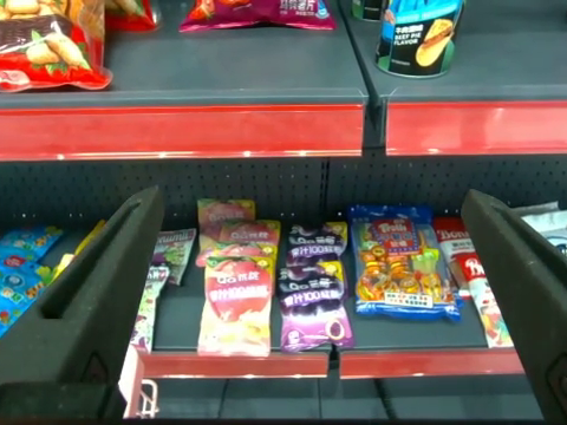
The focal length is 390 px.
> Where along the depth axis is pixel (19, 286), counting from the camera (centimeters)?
Around 69 cm
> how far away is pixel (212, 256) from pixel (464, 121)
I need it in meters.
Around 0.48 m
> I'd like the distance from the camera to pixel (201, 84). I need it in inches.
Around 12 in
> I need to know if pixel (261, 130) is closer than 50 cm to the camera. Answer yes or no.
Yes
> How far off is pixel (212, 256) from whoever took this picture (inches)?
Around 26 in
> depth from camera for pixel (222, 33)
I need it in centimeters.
Around 42 cm
